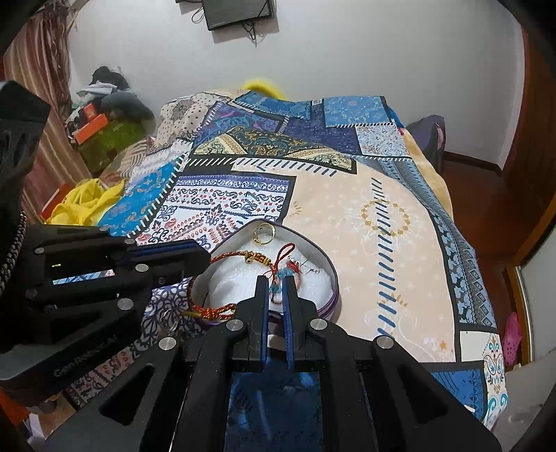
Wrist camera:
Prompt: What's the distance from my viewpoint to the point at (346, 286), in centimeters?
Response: 15.3 cm

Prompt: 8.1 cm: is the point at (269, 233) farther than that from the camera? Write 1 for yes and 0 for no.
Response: 1

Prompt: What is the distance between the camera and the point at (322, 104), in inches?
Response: 24.0 in

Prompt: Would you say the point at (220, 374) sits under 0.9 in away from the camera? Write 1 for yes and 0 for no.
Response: 0

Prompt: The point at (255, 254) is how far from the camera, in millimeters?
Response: 165 mm

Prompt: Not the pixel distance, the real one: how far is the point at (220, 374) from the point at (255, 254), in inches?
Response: 4.5 in

